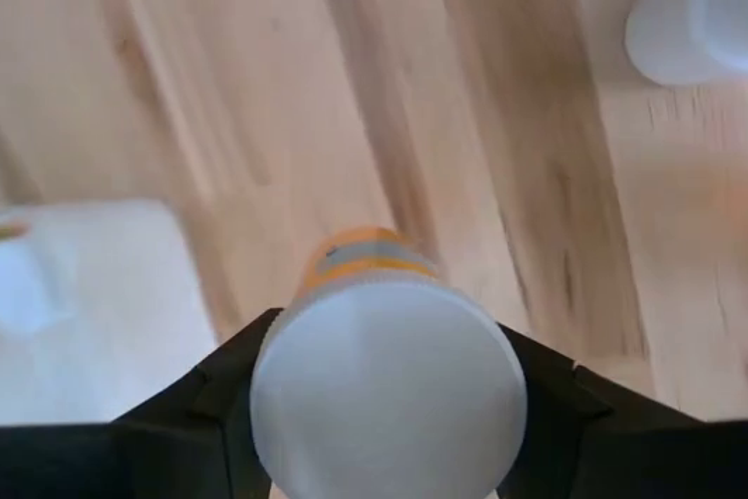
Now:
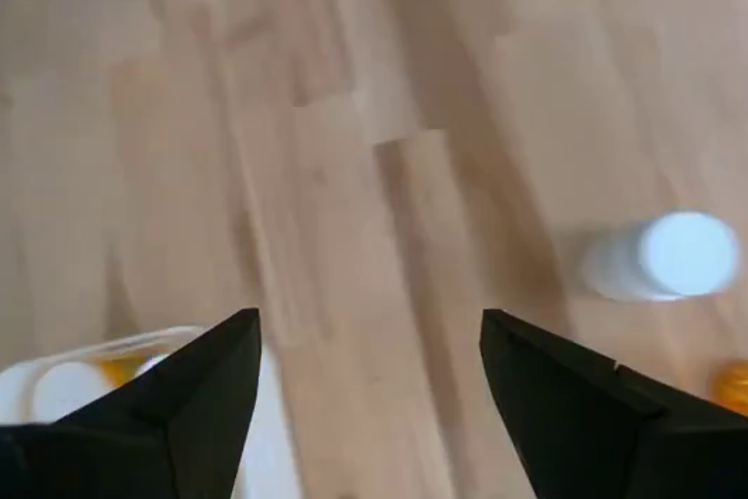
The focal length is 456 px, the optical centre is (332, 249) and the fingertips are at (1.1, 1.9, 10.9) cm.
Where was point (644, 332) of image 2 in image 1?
[719, 133]
